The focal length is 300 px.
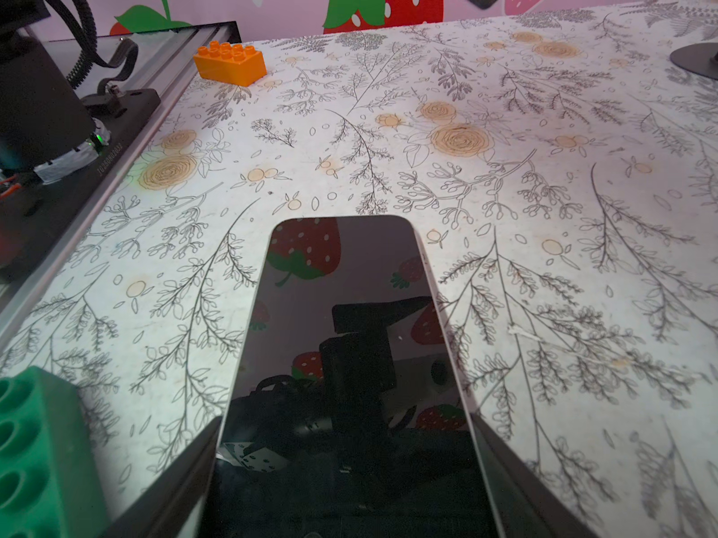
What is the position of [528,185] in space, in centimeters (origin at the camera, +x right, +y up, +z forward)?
(9.6, 4.5, 17.5)

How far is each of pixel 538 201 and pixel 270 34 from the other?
1.421 ft

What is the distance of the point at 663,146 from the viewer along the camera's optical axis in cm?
19.1

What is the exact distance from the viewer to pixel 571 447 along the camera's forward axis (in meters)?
0.100

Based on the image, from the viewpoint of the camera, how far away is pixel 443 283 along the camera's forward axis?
13.9 cm

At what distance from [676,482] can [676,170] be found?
163 millimetres

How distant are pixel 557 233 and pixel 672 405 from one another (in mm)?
76

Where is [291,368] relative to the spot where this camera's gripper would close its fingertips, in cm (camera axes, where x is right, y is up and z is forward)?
(-2.0, 1.4, 1.4)

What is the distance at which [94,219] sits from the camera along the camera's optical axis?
0.176 meters

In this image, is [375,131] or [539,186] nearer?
[539,186]

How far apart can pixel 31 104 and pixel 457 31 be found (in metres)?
0.381

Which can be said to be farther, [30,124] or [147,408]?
[30,124]

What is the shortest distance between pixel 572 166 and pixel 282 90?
23.5cm

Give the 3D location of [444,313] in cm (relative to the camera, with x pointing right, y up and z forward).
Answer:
(3.5, -1.8, 13.0)

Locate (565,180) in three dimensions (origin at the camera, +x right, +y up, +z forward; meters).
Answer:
(0.117, 0.047, 0.177)

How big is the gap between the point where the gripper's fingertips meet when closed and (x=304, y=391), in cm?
1.9

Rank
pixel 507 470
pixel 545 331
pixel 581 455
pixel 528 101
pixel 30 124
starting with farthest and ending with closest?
pixel 528 101 → pixel 30 124 → pixel 545 331 → pixel 581 455 → pixel 507 470

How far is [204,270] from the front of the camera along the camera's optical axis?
149 mm

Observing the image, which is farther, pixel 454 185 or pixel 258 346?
pixel 454 185

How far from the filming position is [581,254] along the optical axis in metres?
0.145

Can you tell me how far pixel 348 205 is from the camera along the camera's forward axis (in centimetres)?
17.3

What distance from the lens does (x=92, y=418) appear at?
10.9 centimetres

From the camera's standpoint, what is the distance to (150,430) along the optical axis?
0.350 ft

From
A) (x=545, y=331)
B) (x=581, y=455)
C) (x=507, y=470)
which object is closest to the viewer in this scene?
(x=507, y=470)

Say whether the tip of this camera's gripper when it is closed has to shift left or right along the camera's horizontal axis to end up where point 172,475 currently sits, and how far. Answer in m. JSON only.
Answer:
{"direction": "left", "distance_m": 0.038}

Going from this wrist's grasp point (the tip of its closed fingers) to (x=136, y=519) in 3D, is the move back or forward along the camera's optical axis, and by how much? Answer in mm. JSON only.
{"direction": "back", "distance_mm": 37}

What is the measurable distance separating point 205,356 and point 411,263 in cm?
9.5
